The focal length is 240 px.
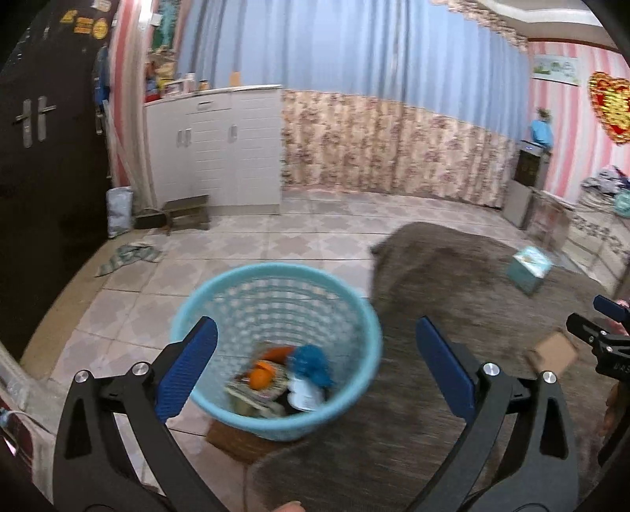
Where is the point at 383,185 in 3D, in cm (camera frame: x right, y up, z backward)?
(69.9, 66.6, -234.5)

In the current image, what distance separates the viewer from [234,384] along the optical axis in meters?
0.342

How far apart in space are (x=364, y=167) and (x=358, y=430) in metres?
2.319

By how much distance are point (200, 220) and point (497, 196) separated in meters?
3.204

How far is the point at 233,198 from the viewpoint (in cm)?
165.8

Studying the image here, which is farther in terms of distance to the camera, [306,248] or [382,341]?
[306,248]

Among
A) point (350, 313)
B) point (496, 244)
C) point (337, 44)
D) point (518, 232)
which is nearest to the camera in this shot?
point (350, 313)

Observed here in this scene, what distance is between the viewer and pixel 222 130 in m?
1.377

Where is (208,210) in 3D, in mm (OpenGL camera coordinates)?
(-789, 300, -1670)

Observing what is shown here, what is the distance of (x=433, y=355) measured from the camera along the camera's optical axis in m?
0.087

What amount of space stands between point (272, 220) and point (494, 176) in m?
2.605

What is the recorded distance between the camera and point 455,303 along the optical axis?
1.028 ft

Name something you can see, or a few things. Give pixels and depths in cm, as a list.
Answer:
- light blue basket [189,299]: 29.1 cm
- orange peel [262,374]: 37.5 cm
- blue crumpled scrap [311,362]: 38.1 cm
- grey rug [453,284]: 35.4 cm
- tiled floor [236,244]: 138.2 cm

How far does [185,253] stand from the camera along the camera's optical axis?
1.267 m

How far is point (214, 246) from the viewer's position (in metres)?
1.347

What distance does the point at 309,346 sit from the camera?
40.2 centimetres

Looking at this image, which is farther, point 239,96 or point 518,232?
point 518,232

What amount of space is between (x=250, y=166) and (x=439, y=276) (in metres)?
1.484
